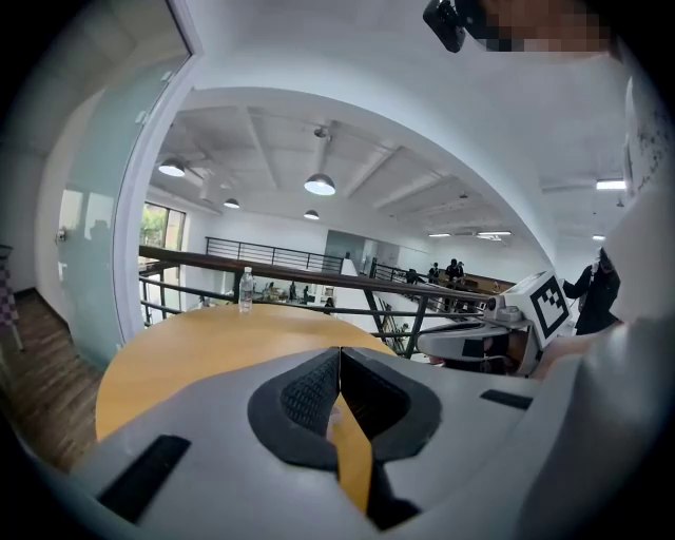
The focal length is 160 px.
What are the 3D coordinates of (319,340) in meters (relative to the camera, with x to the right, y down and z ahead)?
(-0.081, 0.294, 0.617)

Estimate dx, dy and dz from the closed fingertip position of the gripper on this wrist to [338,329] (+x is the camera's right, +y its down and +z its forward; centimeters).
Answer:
(-1.2, 24.1, 62.8)

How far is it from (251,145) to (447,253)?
766.2cm

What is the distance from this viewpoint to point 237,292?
82.4 centimetres

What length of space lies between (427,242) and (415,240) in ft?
2.31

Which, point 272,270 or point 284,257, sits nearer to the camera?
point 272,270

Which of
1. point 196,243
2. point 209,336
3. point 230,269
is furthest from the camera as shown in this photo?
point 196,243

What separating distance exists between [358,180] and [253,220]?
4007 millimetres

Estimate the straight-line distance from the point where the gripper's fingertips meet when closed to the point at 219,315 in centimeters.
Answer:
74.8

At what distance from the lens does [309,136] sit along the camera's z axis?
9.271 ft

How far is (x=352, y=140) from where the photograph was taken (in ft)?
9.44

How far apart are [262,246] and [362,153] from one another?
4535 mm

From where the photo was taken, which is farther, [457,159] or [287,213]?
[287,213]

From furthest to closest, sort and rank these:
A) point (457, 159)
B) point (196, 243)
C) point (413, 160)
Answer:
point (196, 243), point (413, 160), point (457, 159)

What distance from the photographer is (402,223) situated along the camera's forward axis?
20.780 ft

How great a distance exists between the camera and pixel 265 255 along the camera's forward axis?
5761mm

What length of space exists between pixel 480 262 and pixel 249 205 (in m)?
8.94

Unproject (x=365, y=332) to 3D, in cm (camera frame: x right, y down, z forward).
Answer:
(13.2, 31.9, 75.2)

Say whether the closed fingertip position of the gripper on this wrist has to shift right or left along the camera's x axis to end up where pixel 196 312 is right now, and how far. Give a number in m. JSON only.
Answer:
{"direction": "left", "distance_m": 0.644}

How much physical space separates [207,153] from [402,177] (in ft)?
17.48

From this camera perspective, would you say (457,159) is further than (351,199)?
No

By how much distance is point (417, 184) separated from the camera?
3.95 m

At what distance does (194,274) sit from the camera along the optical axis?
4.23 meters

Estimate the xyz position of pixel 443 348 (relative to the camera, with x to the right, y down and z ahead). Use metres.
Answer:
(0.116, 0.089, 0.147)

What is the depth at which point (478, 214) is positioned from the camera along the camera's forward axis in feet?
13.43

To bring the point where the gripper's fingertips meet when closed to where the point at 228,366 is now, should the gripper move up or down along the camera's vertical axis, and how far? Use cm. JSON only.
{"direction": "down", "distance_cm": 22.7}

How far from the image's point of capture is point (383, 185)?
459.0 cm
